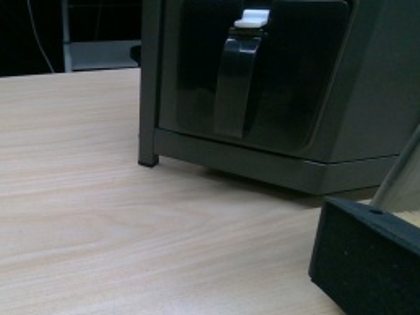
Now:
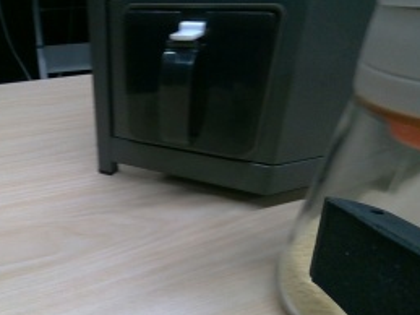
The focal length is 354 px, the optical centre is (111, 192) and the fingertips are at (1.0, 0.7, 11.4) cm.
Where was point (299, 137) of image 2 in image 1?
[358, 135]
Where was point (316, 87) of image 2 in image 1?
[382, 83]
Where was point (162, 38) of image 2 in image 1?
[227, 24]
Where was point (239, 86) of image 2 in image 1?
[300, 80]
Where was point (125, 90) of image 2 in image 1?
[176, 80]
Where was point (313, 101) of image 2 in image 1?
[378, 97]
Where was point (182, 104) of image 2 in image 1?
[240, 96]
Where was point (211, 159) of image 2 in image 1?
[260, 155]
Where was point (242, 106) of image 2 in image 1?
[301, 100]
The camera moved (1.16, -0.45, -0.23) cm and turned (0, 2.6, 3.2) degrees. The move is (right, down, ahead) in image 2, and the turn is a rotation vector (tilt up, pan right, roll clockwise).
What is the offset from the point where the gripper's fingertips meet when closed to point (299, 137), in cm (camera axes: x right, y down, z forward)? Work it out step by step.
In image 1: (358, 135)
Lens distortion: small
Without the rotation = (358, 135) rotated by (0, -2.6, -3.2) degrees = (331, 124)
Disparity in x = 331 − 299 = 32 px
Pixels from centre = 331 − 111 = 220 px
Depth = (focal length × move right − pixels from centre × move ahead) / disparity = (354 × 1.16 − 220 × (-0.23)) / 32 = (410.64 − (-50.6)) / 32 = 461.24 / 32 = 14.4 cm
Right of the camera = (x − centre x) × depth / focal length = (299 − 111) × 14.4 / 354 = 7.6 cm
Down from the camera = (y − centre y) × depth / focal length = (137 − 192) × 14.4 / 354 = -2.2 cm
Offset = (right, down, depth) − fingertips = (7.6, -2.2, 14.4) − (1.0, 0.7, 11.4) = (6.6, -2.9, 3.0) cm
Between the fingers? no
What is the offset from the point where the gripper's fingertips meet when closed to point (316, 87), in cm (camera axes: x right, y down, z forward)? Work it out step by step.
In image 1: (382, 83)
Lens distortion: small
Without the rotation = (382, 83) rotated by (0, -2.6, -3.2) degrees = (351, 72)
Disparity in x = 351 − 316 = 35 px
Pixels from centre = 351 − 111 = 240 px
Depth = (focal length × move right − pixels from centre × move ahead) / disparity = (354 × 1.16 − 240 × (-0.23)) / 35 = (410.64 − (-55.2)) / 35 = 465.84 / 35 = 13.3 cm
Right of the camera = (x − centre x) × depth / focal length = (316 − 111) × 13.3 / 354 = 7.7 cm
Down from the camera = (y − centre y) × depth / focal length = (87 − 192) × 13.3 / 354 = -3.9 cm
Offset = (right, down, depth) − fingertips = (7.7, -3.9, 13.3) − (1.0, 0.7, 11.4) = (6.7, -4.6, 1.9) cm
Between the fingers? no
